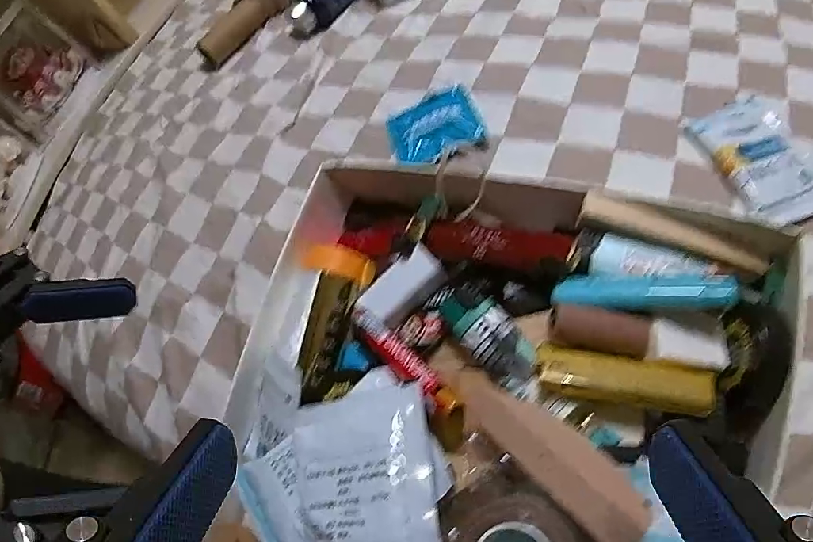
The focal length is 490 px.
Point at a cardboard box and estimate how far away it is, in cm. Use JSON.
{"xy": [530, 205], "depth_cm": 24.8}
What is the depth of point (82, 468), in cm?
60.0
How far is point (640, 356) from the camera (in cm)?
20.2
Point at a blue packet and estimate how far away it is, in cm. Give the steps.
Pixel: (442, 123)
Endpoints: (391, 143), (478, 111)
Size in pixels = √((478 - 391)² + (143 - 111)²) = 93 px
True size ≈ 6.8 cm
Distance from the camera = focal length · true size / size in pixels = 490 · 6.8 / 93 = 35.8 cm
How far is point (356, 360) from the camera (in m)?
0.256
